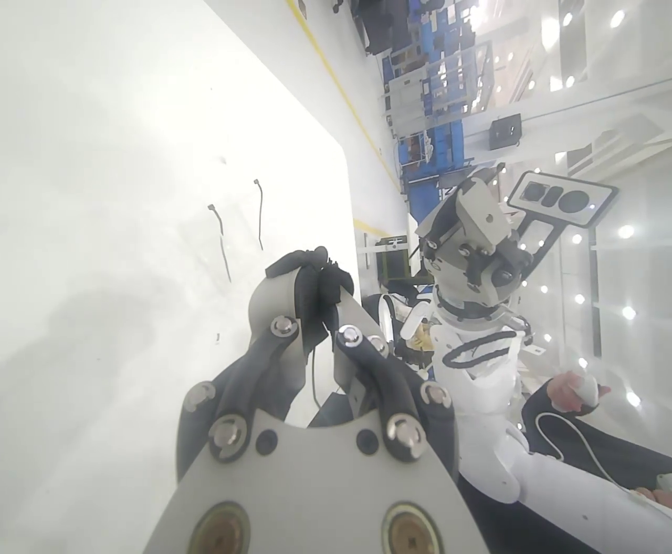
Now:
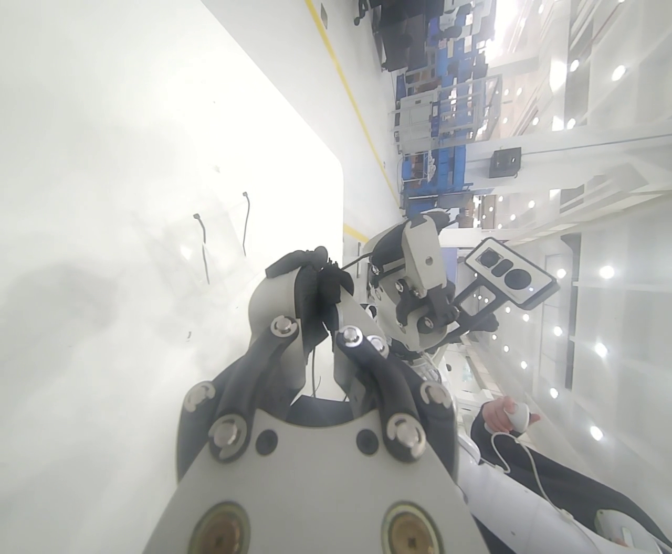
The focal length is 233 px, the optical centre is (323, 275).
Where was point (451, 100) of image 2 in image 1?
[441, 76]
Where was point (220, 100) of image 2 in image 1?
[218, 87]
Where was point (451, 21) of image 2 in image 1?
out of view
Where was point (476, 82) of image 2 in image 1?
[465, 53]
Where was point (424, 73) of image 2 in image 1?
[409, 52]
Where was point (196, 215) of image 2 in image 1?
[211, 206]
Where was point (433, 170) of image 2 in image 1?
[431, 150]
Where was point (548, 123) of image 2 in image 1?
[546, 84]
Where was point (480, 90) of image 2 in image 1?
[470, 60]
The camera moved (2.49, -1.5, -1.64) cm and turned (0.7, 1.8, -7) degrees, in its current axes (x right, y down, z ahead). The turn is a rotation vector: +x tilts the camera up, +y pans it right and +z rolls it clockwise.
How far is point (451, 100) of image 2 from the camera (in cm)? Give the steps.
Same point in image 1: (441, 76)
Lens distortion: small
Without the rotation = (441, 76) rotated by (-0.7, -1.8, 7) degrees = (453, 99)
Parallax in x = 453 - 451 = 2 px, too small to triangulate
Estimated depth ≈ 429.2 cm
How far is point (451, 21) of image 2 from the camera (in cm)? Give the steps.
Same point in image 1: out of view, so can't triangulate
Estimated depth ≈ 335.2 cm
